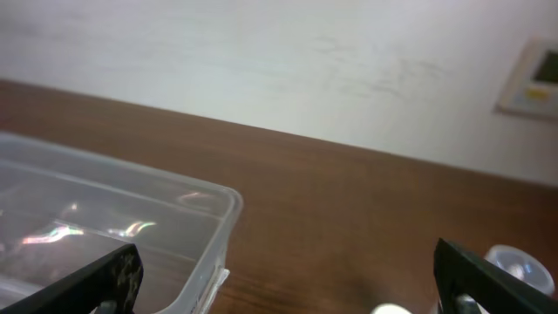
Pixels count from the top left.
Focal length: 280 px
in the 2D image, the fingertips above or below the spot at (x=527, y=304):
above
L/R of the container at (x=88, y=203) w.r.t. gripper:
left
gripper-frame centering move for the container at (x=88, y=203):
199 millimetres to the left / 97 millimetres down
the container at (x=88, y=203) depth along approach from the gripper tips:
175 millimetres
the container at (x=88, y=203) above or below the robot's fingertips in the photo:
above
